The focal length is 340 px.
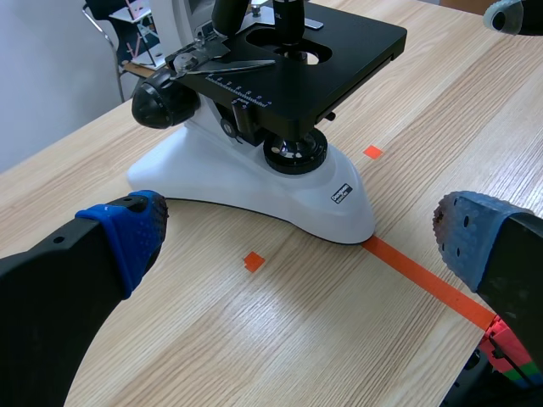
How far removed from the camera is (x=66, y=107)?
1340mm

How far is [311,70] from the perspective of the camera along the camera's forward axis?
0.782 ft

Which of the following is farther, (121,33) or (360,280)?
(121,33)

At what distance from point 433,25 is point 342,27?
18.39 inches

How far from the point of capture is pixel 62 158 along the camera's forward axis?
499mm

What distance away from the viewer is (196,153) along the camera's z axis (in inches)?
15.04

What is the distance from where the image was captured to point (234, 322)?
1.055ft

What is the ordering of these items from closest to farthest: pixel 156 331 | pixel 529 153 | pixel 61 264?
pixel 61 264 → pixel 156 331 → pixel 529 153

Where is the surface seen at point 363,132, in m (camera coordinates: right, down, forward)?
(0.124, -0.107, 0.462)

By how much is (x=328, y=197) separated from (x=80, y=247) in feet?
0.885

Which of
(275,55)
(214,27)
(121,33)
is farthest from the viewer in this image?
(121,33)

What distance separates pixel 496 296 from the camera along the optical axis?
0.291 feet

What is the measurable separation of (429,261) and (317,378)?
0.530 feet

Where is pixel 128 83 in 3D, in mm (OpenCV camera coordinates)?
(-626, -542, 1422)

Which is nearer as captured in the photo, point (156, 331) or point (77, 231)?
point (77, 231)

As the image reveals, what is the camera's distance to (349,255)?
35.2 cm

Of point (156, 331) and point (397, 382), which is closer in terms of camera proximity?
point (397, 382)

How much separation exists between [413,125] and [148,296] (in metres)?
0.402

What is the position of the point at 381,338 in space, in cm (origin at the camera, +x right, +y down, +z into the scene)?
(9.6, 11.7, 29.9)

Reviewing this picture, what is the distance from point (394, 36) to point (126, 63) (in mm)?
1262

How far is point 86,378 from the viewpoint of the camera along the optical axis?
11.94 inches

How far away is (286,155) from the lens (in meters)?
0.329

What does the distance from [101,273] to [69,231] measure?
0.043 ft
